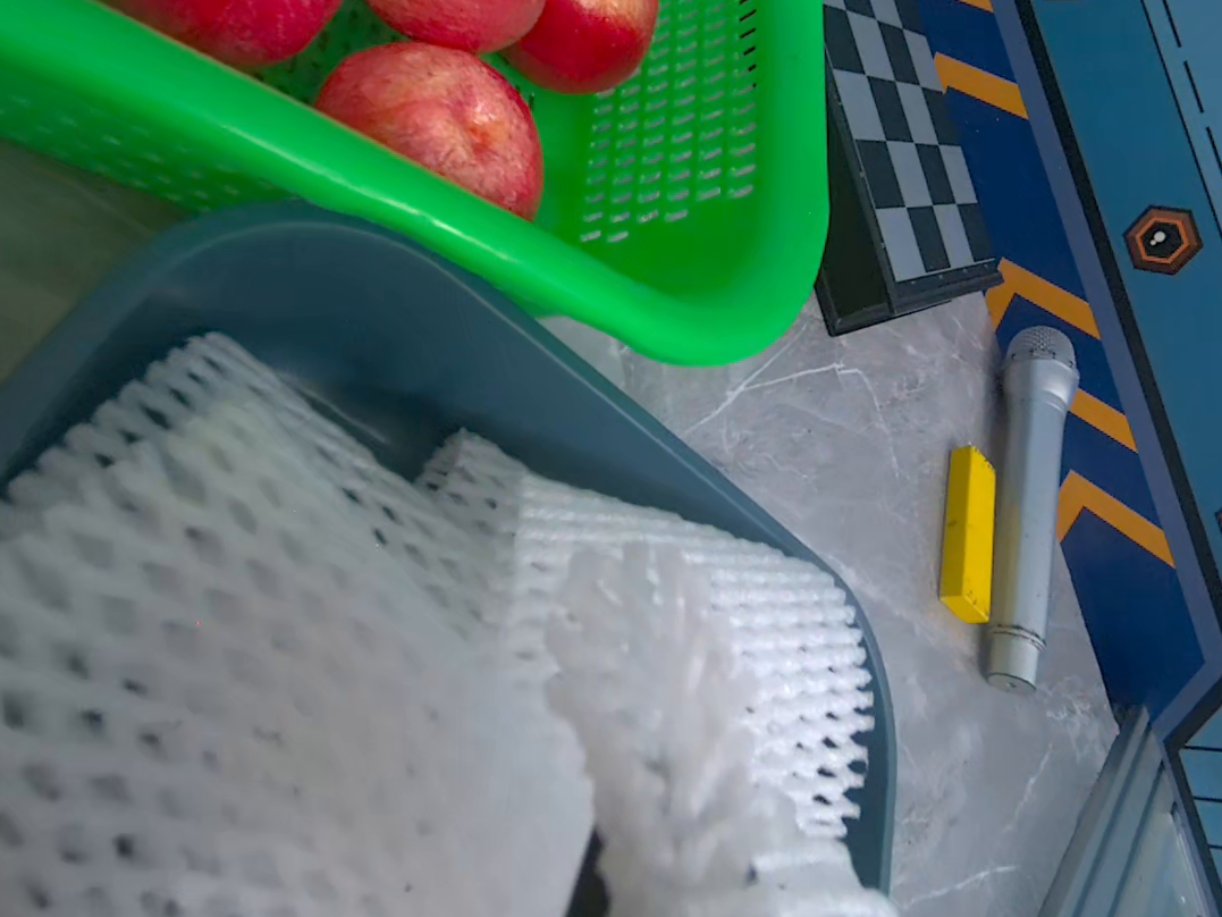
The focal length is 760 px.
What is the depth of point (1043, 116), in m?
0.573
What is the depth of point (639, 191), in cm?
26.5
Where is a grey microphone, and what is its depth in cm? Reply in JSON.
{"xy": [1037, 362], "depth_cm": 50.6}
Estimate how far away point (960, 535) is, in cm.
42.4
